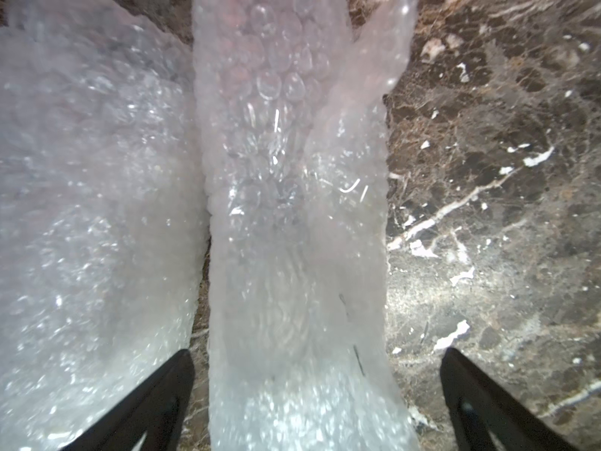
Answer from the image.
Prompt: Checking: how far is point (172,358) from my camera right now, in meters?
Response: 0.089 m

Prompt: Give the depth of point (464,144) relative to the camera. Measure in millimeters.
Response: 167 mm

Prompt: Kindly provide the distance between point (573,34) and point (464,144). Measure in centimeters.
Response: 9.6 cm

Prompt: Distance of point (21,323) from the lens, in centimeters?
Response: 10.0 cm

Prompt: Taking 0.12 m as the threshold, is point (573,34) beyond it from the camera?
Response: yes

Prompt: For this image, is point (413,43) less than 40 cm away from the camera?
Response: yes

